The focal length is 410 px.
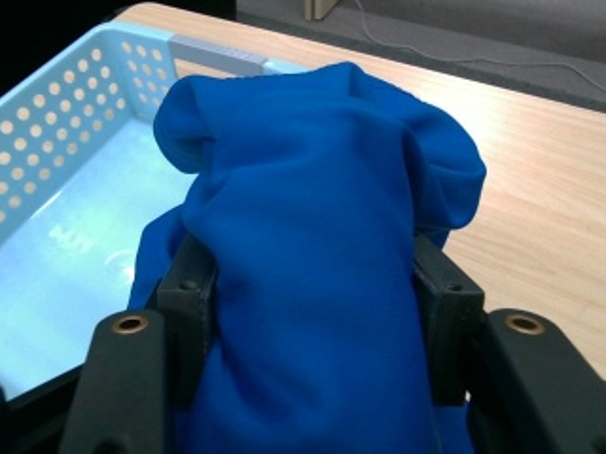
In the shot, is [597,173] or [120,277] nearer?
[120,277]

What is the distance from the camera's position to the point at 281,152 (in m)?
0.08

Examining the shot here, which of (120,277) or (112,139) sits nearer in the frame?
(120,277)

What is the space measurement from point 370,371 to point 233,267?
2.6cm

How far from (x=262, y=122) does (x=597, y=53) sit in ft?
6.00

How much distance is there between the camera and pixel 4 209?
0.902ft

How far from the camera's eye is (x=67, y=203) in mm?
305

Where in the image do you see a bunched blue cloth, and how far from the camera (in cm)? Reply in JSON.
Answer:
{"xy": [317, 235], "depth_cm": 6.8}

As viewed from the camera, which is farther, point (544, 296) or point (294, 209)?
point (544, 296)

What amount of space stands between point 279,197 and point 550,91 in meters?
1.63

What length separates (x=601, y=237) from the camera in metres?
0.29

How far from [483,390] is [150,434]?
0.176 ft

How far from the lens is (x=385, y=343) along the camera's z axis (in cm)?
6.4

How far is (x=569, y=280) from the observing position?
27.3 centimetres

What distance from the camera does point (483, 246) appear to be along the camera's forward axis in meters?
0.29

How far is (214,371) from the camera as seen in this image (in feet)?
0.22

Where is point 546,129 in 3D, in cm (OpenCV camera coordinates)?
(19.3, -7.8, 34.9)

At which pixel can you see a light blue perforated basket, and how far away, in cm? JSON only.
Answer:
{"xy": [4, 235], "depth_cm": 28.1}

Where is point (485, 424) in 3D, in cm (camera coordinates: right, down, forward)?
(2.9, 3.1, 6.8)
